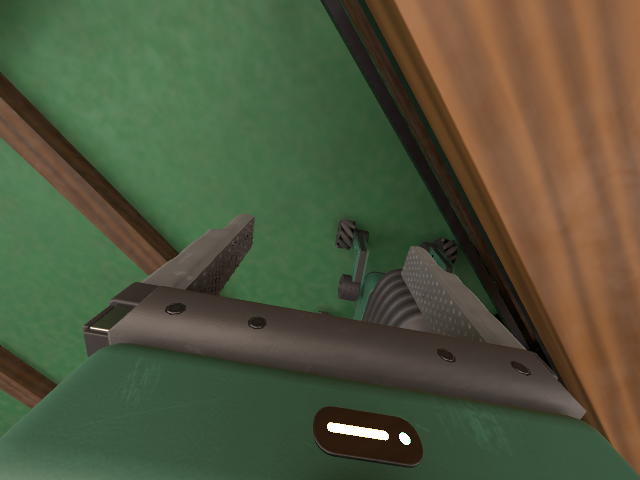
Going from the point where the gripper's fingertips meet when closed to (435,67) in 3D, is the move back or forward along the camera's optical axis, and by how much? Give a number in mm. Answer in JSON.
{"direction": "forward", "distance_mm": 36}

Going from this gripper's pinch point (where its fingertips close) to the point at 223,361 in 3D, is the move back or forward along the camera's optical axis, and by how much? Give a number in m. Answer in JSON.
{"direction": "back", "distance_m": 0.131}

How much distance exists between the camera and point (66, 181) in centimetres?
96.6

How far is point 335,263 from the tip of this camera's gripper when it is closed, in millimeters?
982

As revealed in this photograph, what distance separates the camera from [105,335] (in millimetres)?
68

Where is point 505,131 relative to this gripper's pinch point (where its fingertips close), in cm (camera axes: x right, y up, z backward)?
(16.2, 10.4, -5.3)

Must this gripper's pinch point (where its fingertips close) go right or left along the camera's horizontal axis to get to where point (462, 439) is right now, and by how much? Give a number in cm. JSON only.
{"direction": "right", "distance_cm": 1.9}

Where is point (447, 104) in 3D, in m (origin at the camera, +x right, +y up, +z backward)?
(0.113, 0.121, -0.231)

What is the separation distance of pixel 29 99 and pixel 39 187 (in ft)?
1.09

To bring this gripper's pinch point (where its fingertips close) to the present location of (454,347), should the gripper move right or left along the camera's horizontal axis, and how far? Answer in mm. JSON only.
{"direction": "right", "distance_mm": 30}

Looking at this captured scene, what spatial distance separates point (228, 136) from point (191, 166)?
0.20 meters

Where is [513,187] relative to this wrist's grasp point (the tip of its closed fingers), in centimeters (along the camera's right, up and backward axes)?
(18.3, 5.6, -7.1)

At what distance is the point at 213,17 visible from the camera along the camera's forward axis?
84.6 centimetres

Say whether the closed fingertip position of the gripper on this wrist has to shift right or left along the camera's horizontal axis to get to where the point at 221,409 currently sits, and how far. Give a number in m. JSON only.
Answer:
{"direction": "left", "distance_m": 0.024}

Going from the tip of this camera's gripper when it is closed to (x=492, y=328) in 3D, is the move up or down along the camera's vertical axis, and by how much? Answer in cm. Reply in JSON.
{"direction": "down", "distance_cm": 3.1}

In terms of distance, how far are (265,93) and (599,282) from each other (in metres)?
0.99

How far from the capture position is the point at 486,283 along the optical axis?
928mm

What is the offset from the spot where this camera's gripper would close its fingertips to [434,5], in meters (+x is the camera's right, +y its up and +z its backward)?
(0.083, 0.190, -0.021)

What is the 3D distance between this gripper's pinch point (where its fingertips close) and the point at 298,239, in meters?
0.94

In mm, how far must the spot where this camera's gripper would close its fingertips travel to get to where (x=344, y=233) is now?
806
